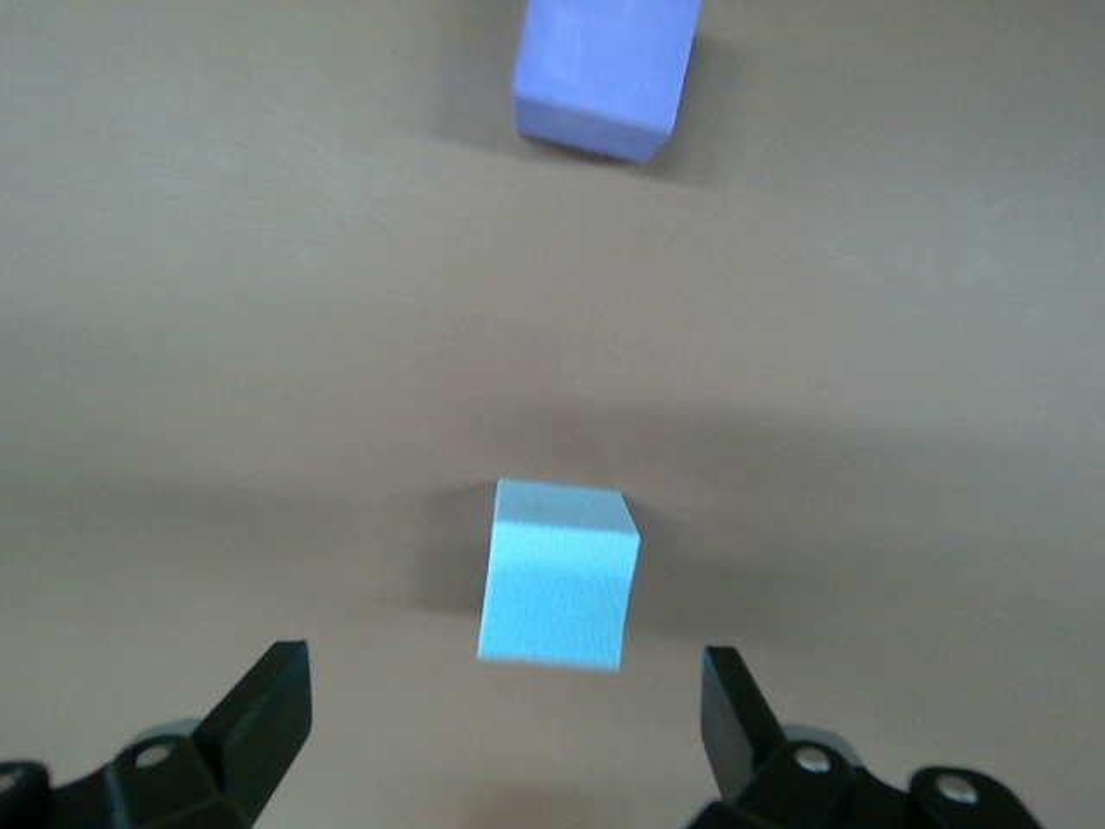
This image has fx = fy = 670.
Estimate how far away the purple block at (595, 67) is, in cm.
23.7
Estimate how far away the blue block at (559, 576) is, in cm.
26.8
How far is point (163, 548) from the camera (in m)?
0.318
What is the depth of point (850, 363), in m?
0.322
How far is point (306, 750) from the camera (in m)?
0.344
